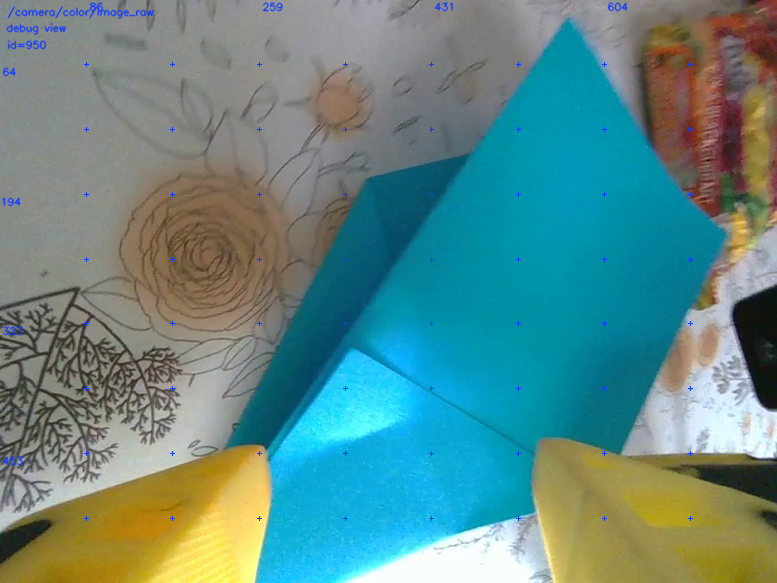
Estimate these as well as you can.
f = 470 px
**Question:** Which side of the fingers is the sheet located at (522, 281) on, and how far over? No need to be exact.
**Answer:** Right 3 cm

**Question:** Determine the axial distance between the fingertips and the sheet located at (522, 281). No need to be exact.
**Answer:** About 5 cm

